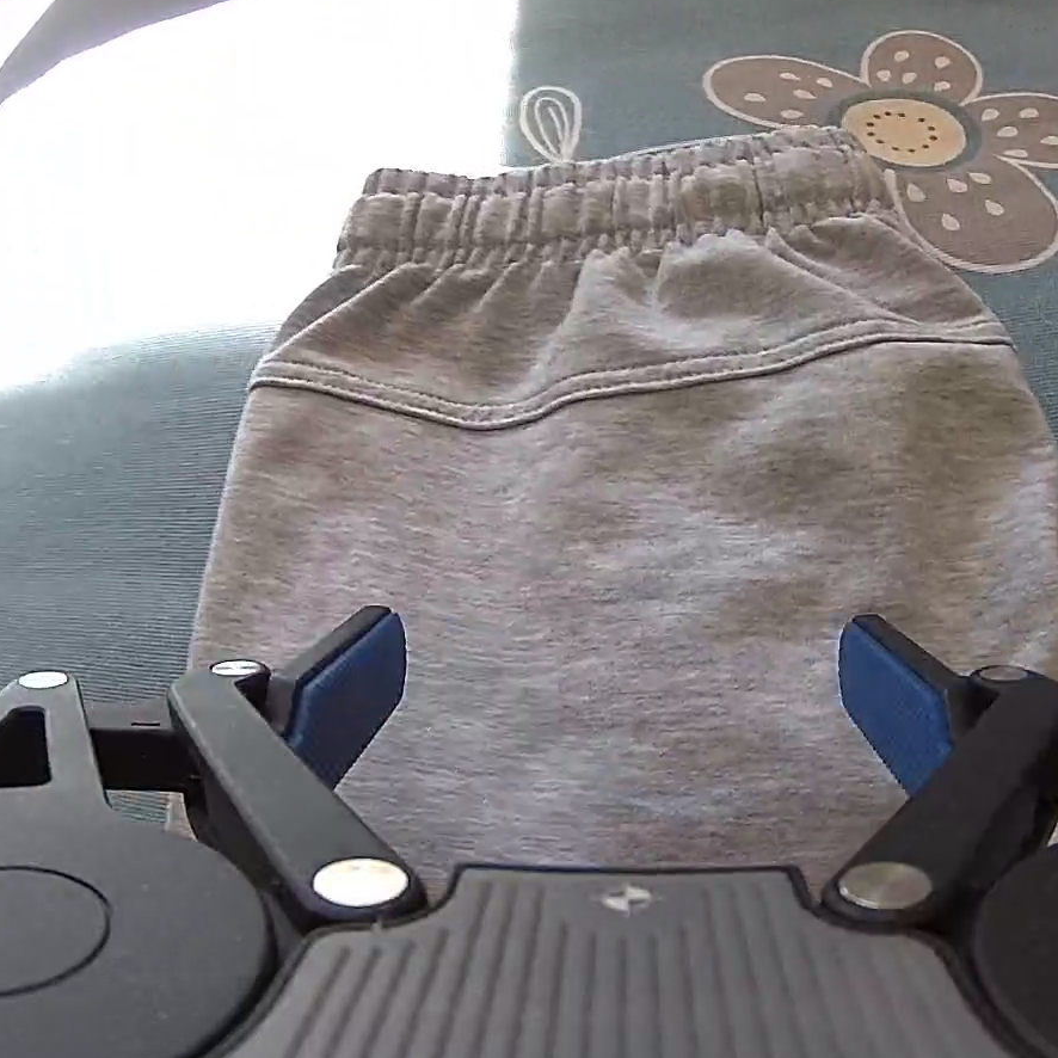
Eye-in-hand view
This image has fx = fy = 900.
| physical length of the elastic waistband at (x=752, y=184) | 158 millimeters |
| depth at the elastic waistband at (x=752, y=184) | 244 millimeters |
